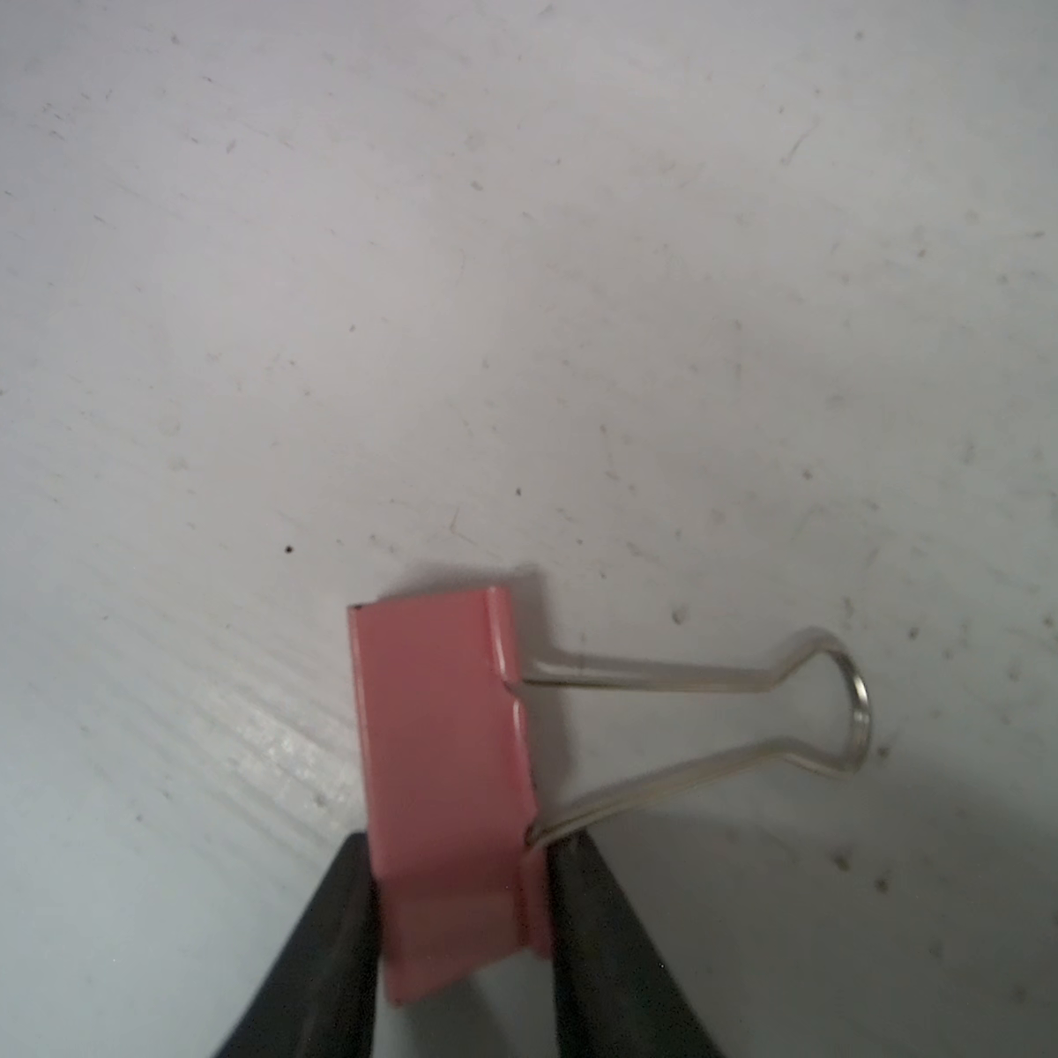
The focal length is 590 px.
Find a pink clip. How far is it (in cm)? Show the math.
Location: (450, 795)
Edges: (367, 805), (531, 786)
Span in pixels = √((531 - 367)² + (805 - 786)²) = 165 px
True span ≈ 2.5 cm
Distance from the camera = focal length · true span / span in pixels = 590 · 2.5 / 165 = 8.9 cm
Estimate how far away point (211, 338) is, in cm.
11.4
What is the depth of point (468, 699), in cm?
9.0
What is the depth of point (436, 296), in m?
0.111
